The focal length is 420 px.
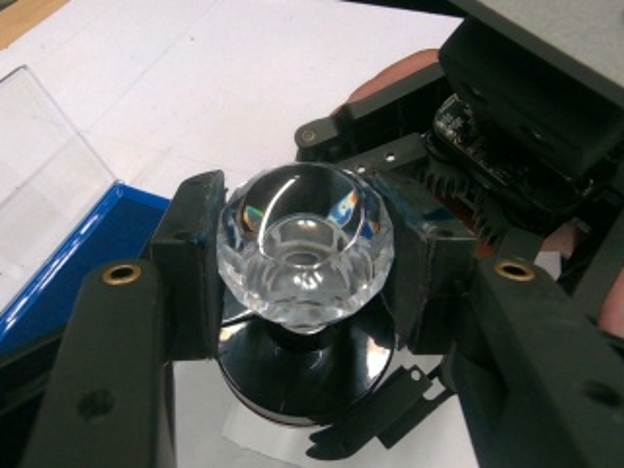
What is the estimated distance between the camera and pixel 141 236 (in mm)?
244

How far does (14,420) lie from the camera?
0.059 m

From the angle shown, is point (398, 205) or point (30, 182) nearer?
point (398, 205)

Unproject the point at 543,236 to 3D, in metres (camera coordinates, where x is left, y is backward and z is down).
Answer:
(-0.069, -0.132, 0.001)

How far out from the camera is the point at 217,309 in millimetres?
88

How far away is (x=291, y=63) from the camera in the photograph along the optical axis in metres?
0.387

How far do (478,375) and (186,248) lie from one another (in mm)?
57

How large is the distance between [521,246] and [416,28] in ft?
1.227

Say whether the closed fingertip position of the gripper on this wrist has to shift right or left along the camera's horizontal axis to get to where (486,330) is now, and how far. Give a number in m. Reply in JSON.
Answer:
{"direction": "right", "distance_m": 0.034}

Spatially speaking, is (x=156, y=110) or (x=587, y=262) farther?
(x=156, y=110)

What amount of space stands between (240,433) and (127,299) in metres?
0.154

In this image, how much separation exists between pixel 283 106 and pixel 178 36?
154 millimetres

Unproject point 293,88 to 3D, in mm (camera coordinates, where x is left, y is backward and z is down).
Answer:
(17, -364, -125)

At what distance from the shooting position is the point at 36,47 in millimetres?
386

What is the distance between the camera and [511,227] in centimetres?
13.3

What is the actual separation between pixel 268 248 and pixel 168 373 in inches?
1.18

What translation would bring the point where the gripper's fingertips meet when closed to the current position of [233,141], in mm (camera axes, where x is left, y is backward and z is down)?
(56, -212, -66)

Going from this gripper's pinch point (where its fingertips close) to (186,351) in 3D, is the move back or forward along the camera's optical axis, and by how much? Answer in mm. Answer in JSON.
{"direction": "back", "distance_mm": 24}

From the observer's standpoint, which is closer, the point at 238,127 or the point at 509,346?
the point at 509,346

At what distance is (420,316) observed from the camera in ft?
0.285

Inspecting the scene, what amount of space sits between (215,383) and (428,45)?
1.198ft

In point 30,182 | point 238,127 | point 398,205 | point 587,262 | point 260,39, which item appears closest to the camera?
point 398,205

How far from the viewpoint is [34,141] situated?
0.222 m

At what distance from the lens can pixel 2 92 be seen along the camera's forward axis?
0.203 metres

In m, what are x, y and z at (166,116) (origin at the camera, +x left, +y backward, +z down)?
(0.118, -0.335, -0.096)

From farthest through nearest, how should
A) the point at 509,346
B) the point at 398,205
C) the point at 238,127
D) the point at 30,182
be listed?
the point at 238,127 > the point at 30,182 > the point at 398,205 > the point at 509,346

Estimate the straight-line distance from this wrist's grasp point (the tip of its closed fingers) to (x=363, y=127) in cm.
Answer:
5.6
